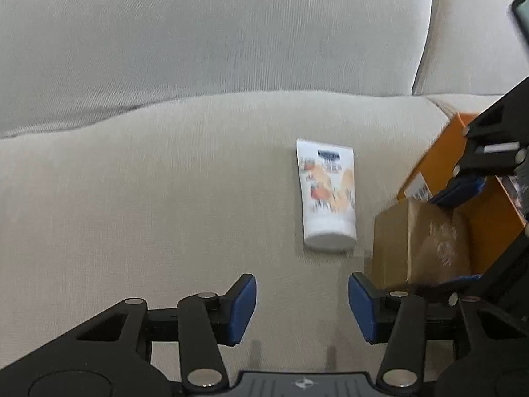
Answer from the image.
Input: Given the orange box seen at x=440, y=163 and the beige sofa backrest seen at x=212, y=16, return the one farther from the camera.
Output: The beige sofa backrest
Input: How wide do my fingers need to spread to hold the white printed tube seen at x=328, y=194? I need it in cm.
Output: Roughly 4.3 cm
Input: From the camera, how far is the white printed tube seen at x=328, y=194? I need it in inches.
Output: Roughly 10.0 in
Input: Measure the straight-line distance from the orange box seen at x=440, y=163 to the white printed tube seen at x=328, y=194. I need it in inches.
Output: Roughly 3.6 in
